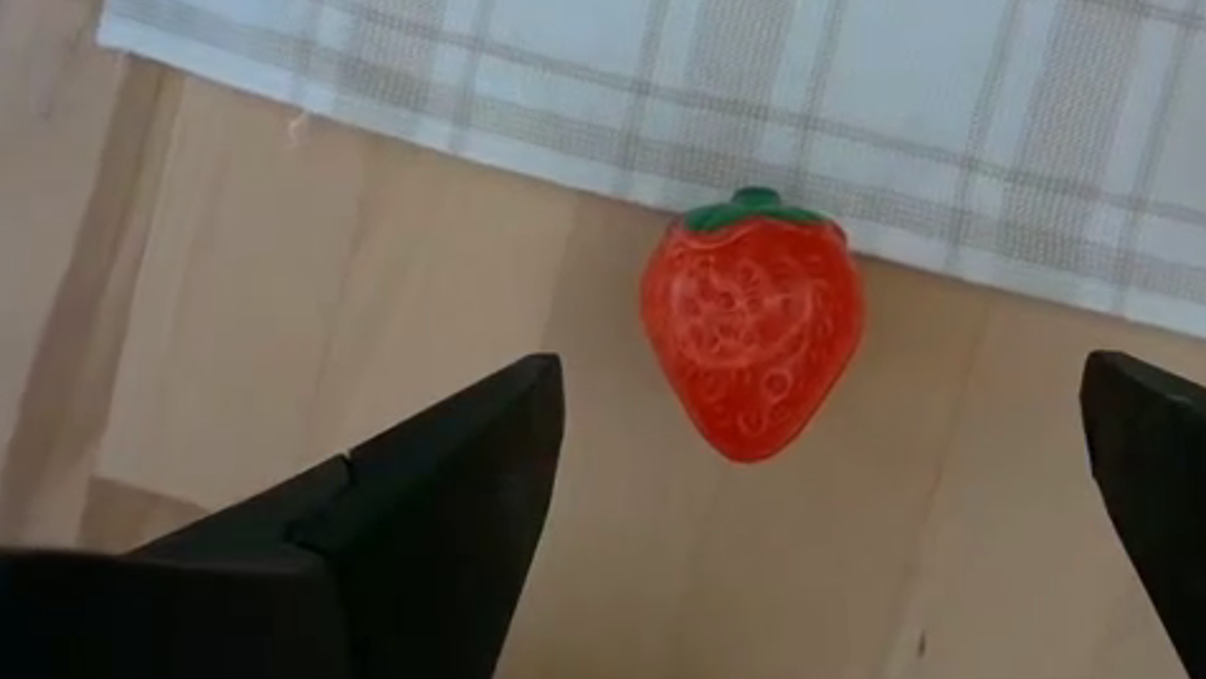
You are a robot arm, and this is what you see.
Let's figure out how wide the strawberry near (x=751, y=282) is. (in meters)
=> 0.038 meters
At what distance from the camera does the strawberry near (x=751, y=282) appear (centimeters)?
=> 14.0 centimeters
